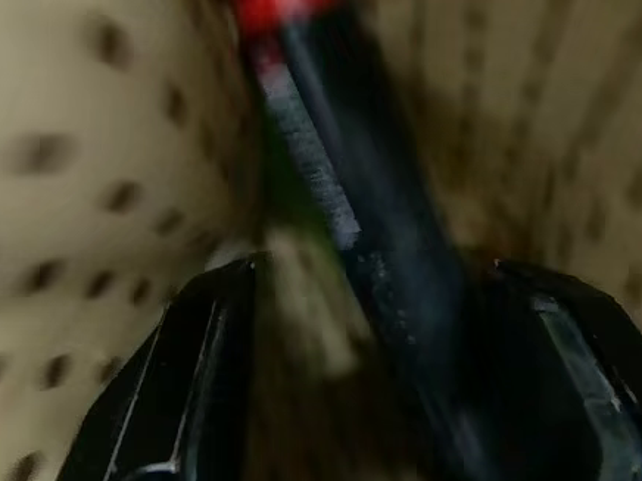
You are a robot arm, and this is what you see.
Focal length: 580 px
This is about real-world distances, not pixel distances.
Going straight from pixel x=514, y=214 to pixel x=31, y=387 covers 0.100 meters.
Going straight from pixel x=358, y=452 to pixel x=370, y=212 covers 0.065 meters.
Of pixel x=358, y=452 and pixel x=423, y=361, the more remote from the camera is pixel x=358, y=452.
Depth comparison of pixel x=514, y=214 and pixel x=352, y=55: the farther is pixel x=514, y=214.
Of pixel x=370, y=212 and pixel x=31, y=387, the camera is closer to pixel x=31, y=387.
